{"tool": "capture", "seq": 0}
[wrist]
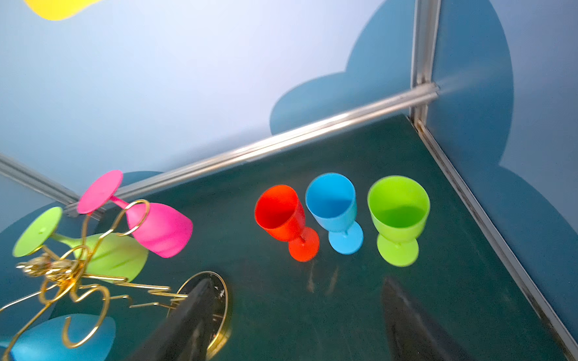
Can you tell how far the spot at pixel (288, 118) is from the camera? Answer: ~63.1 cm
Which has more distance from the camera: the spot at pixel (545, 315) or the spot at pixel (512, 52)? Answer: the spot at pixel (545, 315)
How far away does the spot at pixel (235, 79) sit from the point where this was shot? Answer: ~53.5 cm
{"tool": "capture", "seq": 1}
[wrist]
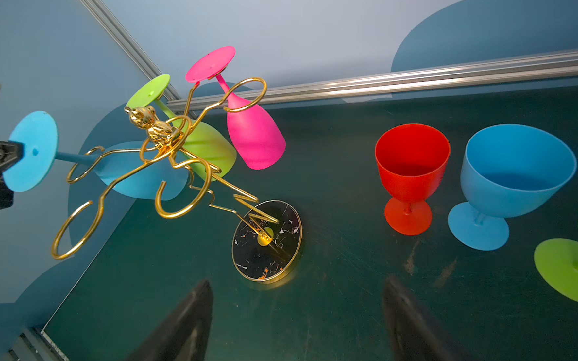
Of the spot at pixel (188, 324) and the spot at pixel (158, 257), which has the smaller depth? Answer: the spot at pixel (188, 324)
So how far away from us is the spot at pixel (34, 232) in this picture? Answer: ~60.2 cm
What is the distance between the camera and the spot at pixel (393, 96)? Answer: ~54.6 cm
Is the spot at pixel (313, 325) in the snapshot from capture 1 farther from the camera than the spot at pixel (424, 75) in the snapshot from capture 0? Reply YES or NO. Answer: NO
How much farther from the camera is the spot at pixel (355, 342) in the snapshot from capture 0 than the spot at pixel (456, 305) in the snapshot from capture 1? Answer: 8.4 cm
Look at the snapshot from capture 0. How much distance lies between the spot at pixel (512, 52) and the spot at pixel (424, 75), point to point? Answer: ~25.0 cm
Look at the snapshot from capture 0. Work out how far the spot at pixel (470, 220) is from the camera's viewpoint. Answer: ~42.4 cm
